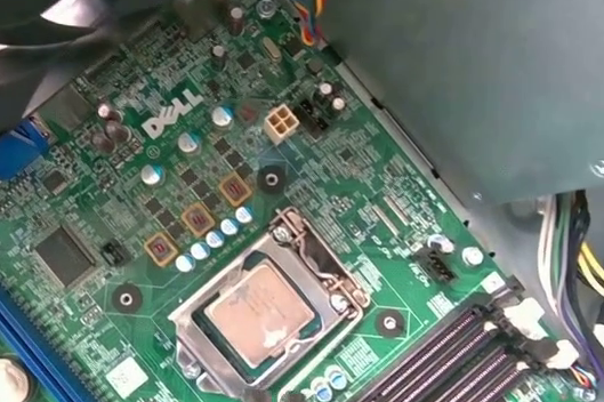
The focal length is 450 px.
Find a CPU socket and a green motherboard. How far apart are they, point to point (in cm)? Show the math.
CPU socket: at (250, 323), depth ≈ 17.2 cm
Green motherboard: at (349, 178), depth ≈ 18.2 cm
Gap across the image ≈ 6.9 cm
Depth gap = 18.2 - 17.2 = 1.0 cm
Distance = sqrt(gap across the image^2 + depth gap^2) = sqrt(6.9^2 + 1.0^2) = 7.0 cm
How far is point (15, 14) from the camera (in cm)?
9.4
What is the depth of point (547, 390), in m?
0.182
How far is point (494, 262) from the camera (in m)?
0.193
